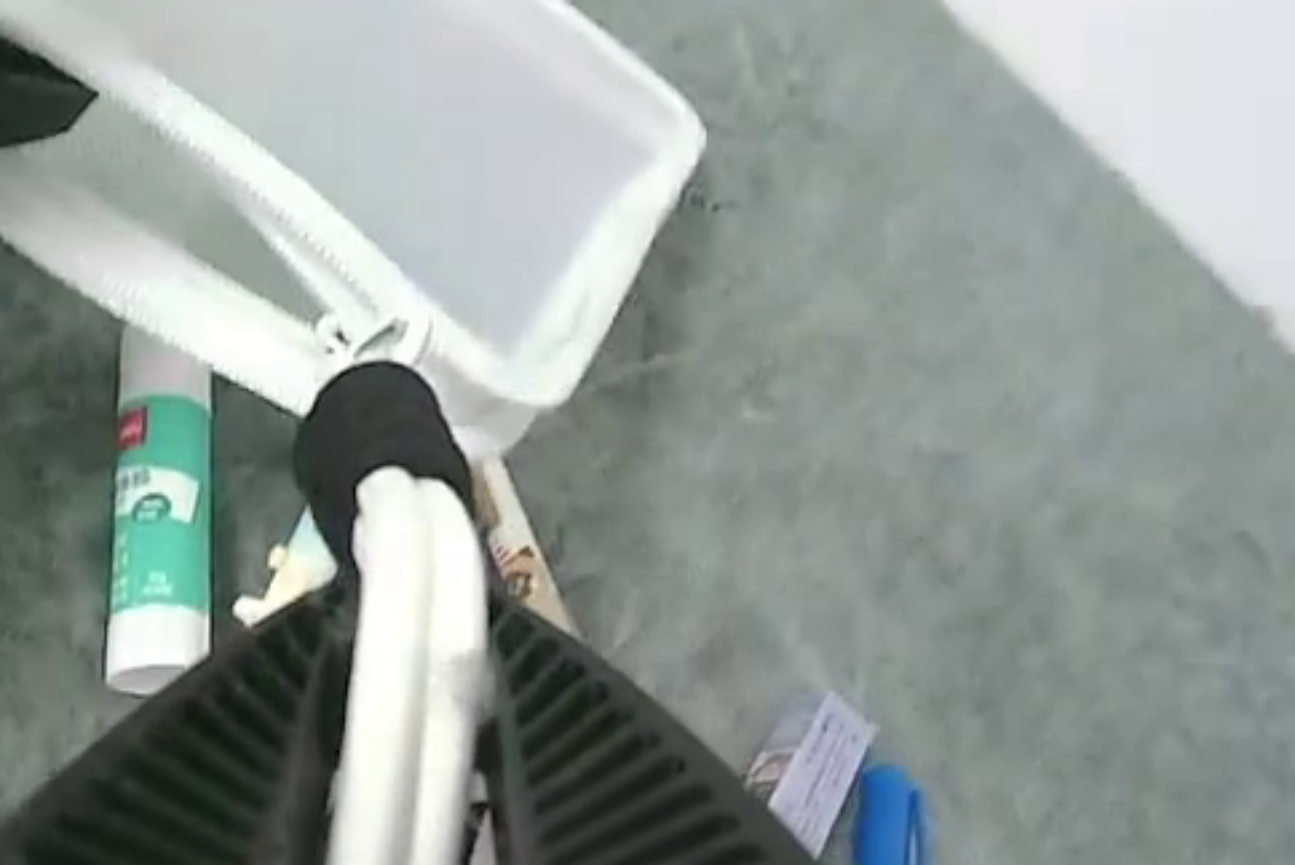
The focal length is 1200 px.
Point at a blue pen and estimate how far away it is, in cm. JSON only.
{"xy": [884, 844], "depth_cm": 27.7}
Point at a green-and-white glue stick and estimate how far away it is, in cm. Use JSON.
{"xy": [159, 512], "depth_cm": 25.5}
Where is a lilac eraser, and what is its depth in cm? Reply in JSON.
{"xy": [809, 753], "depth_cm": 28.8}
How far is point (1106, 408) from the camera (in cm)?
40.4
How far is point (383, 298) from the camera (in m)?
0.198
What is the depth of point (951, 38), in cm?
49.1
